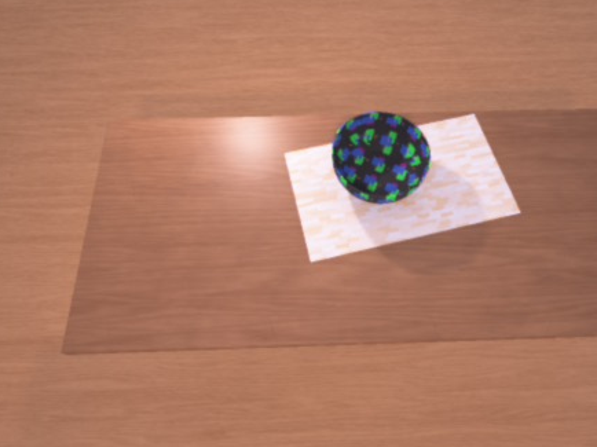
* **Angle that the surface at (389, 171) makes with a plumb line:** 90°
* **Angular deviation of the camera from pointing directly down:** 22°
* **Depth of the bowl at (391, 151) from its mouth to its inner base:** 9.4 cm
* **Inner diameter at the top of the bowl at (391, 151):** 20.4 cm
